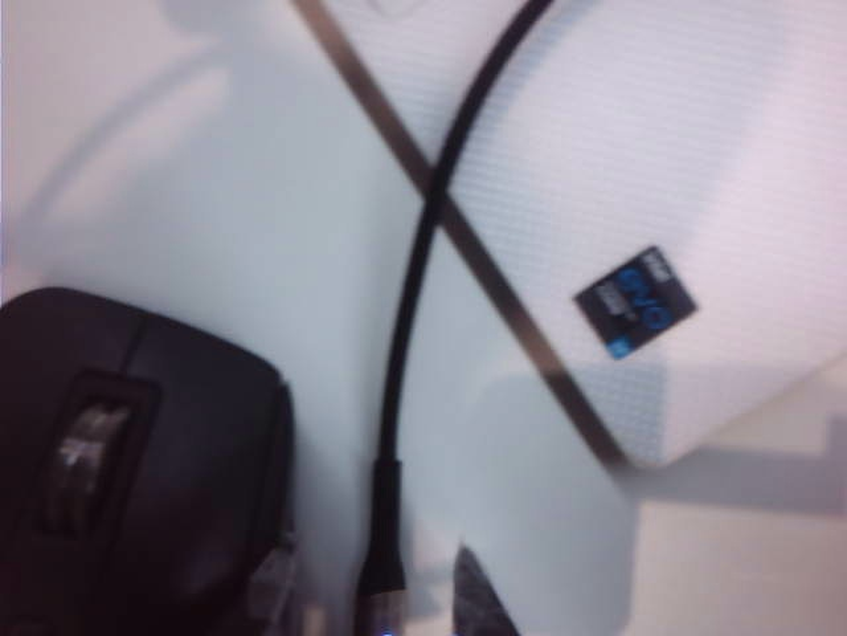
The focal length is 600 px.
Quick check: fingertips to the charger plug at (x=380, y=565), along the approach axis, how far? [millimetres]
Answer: 10 millimetres ahead.
